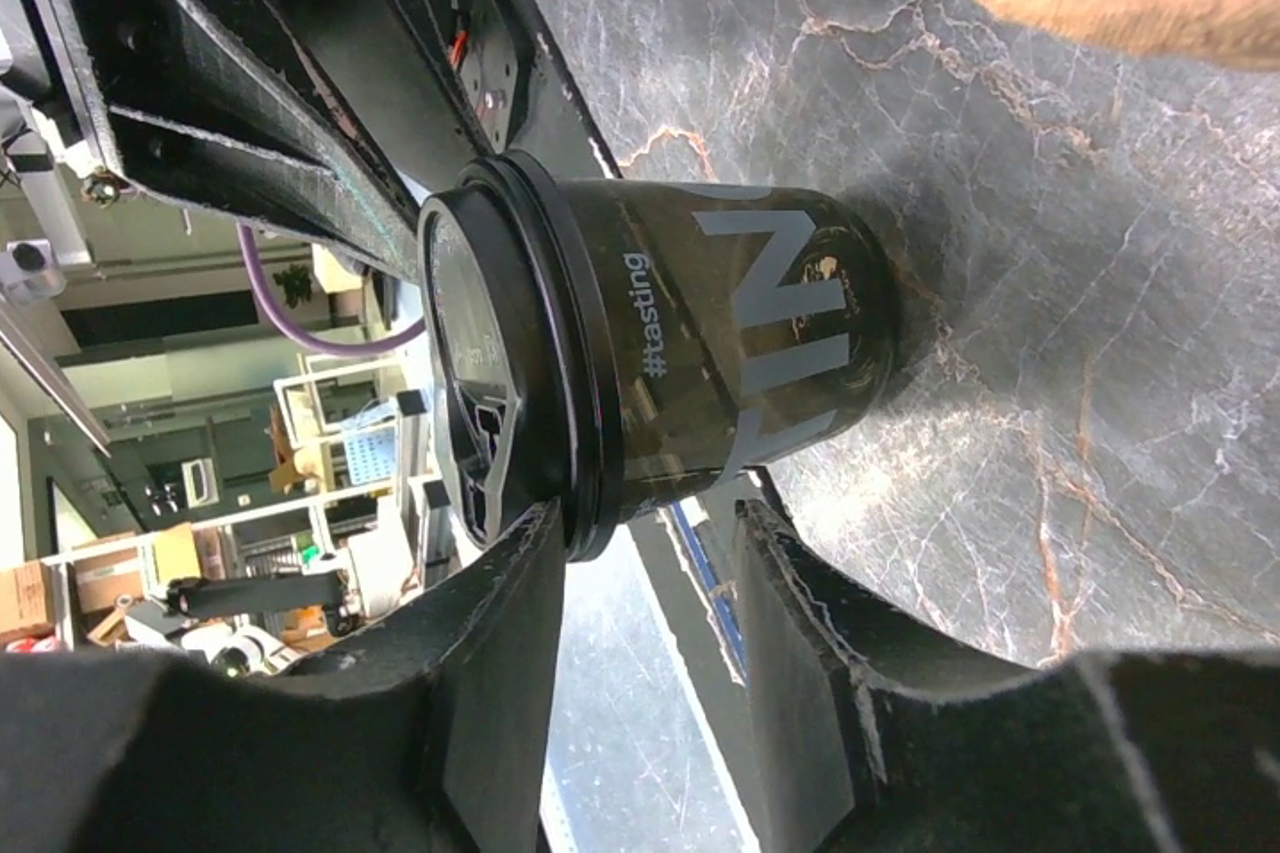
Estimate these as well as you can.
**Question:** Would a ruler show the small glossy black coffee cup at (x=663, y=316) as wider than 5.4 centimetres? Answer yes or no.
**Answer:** yes

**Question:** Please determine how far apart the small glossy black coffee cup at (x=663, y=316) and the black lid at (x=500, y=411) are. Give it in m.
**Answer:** Straight line: 0.035 metres.

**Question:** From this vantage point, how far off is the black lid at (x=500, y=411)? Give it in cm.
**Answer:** The black lid at (x=500, y=411) sits about 14.4 centimetres away.

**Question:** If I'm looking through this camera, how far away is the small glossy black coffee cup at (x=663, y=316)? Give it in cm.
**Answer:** Approximately 14.5 centimetres.

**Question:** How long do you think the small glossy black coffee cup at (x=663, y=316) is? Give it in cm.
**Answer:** Around 10.3 centimetres long.

